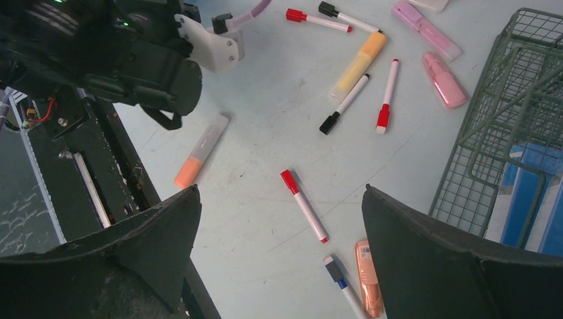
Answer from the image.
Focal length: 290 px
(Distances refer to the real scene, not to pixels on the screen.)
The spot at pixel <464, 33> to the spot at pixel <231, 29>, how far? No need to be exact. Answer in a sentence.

The vector from the spot at pixel <464, 33> to the spot at pixel <231, 29> has a length of 32 centimeters.

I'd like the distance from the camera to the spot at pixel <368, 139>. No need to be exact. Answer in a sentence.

In this image, the depth of the spot at pixel <368, 139> is roughly 39 centimeters.

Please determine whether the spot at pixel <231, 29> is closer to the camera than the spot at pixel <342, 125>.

Yep.

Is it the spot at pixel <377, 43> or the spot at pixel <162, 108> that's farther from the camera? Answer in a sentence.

Comparing the spot at pixel <377, 43> with the spot at pixel <162, 108>, the object at greater depth is the spot at pixel <377, 43>.

